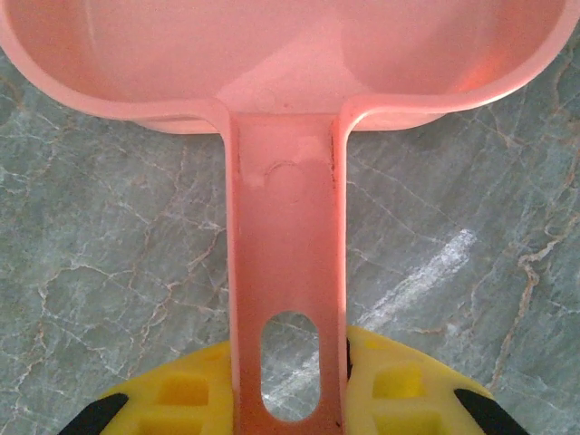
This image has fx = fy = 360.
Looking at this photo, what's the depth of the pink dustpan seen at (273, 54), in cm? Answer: 11.1 cm
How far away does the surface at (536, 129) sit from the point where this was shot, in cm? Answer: 11.8 cm
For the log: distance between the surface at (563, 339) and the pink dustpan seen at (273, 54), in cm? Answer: 14.1 cm
